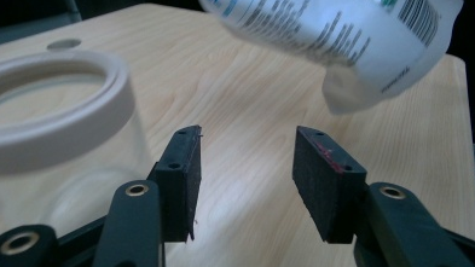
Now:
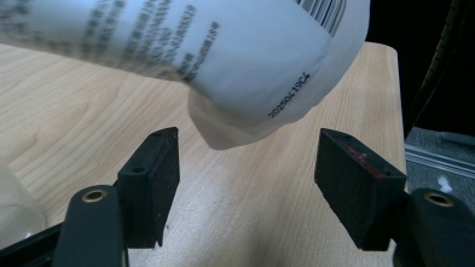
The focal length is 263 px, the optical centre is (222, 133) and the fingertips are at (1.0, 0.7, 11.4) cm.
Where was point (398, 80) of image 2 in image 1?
[466, 86]
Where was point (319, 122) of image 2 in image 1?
[389, 115]
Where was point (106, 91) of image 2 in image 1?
[187, 85]
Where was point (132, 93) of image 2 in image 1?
[210, 88]
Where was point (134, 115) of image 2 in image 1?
[215, 107]
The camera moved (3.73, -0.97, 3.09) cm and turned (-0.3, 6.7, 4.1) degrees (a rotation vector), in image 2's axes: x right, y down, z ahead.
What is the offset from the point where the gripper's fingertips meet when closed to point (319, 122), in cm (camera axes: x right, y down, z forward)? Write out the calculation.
Same point in image 1: (389, 115)
Lens distortion: small
Without the rotation = (389, 115) rotated by (0.3, -6.7, -4.1) degrees = (347, 105)
Parallax in x = 347 − 319 = 28 px
Pixels from centre = 347 − 222 = 125 px
Depth = (focal length × move right − pixels from centre × move ahead) / parallax = (263 × 3.73 − 125 × 3.09) / 28 = (980.99 − 386.25) / 28 = 594.74 / 28 = 21.2 cm
Right of the camera = (x − centre x) × depth / focal length = (319 − 222) × 21.2 / 263 = 7.8 cm
Down from the camera = (y − centre y) × depth / focal length = (122 − 133) × 21.2 / 263 = -0.9 cm
Offset = (right, down, depth) − fingertips = (7.8, -0.9, 21.2) − (1.0, 0.7, 11.4) = (6.8, -1.6, 9.8) cm
Between the fingers? no
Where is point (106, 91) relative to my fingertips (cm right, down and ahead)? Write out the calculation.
Same point in image 1: (187, 85)
Lens distortion: small
Without the rotation = (187, 85) rotated by (0.3, -6.7, -4.1) degrees = (152, 86)
Parallax in x = 152 − 106 = 46 px
Pixels from centre = 152 − 222 = -70 px
Depth = (focal length × move right − pixels from centre × move ahead) / parallax = (263 × 3.73 − (-70) × 3.09) / 46 = (980.99 − (-216.3)) / 46 = 1197.29 / 46 = 26.0 cm
Right of the camera = (x − centre x) × depth / focal length = (106 − 222) × 26.0 / 263 = -11.5 cm
Down from the camera = (y − centre y) × depth / focal length = (91 − 133) × 26.0 / 263 = -4.2 cm
Offset = (right, down, depth) − fingertips = (-11.5, -4.2, 26.0) − (1.0, 0.7, 11.4) = (-12.5, -4.9, 14.6) cm
Between the fingers? no
